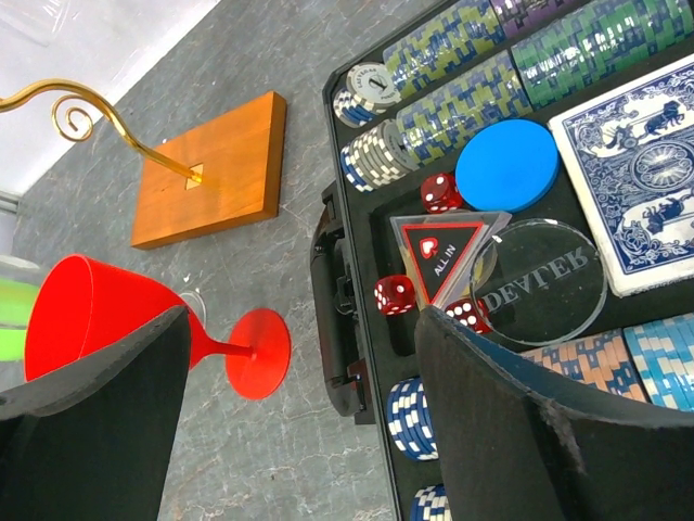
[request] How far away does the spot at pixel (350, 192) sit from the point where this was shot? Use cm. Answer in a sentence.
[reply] From the viewpoint of this photo, the spot at pixel (350, 192) is 30.3 cm away.
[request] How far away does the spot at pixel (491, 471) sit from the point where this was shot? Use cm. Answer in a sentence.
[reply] From the viewpoint of this photo, the spot at pixel (491, 471) is 9.2 cm away.
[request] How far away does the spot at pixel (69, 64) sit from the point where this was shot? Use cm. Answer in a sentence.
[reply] From the viewpoint of this photo, the spot at pixel (69, 64) is 64.7 cm away.
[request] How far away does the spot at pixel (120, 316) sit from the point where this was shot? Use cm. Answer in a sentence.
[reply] From the viewpoint of this photo, the spot at pixel (120, 316) is 24.8 cm away.
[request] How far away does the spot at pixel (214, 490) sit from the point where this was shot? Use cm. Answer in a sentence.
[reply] From the viewpoint of this photo, the spot at pixel (214, 490) is 37.6 cm away.
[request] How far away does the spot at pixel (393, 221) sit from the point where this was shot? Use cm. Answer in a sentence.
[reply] From the viewpoint of this photo, the spot at pixel (393, 221) is 28.1 cm away.
